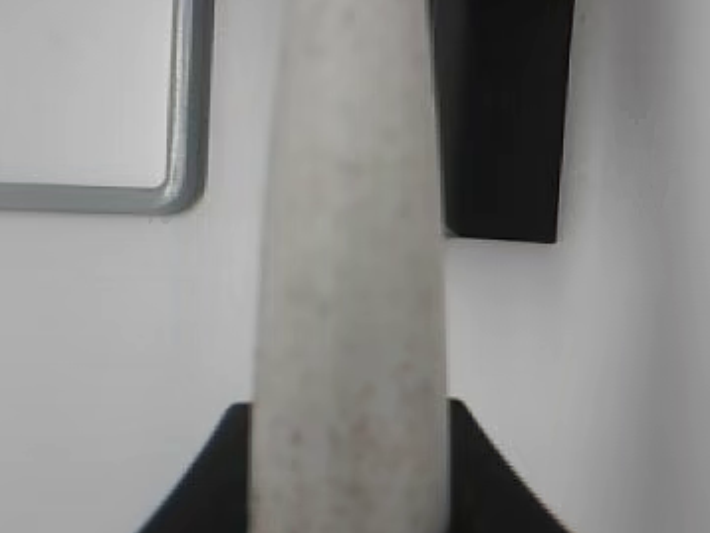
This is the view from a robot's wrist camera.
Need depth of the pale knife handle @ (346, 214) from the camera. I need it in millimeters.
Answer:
90 mm
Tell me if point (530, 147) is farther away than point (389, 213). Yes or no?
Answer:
yes
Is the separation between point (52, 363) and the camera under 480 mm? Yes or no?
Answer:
yes
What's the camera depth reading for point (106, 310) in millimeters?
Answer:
323 mm
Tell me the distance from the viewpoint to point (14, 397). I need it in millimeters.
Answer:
327 mm
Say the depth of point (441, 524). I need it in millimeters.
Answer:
93 mm
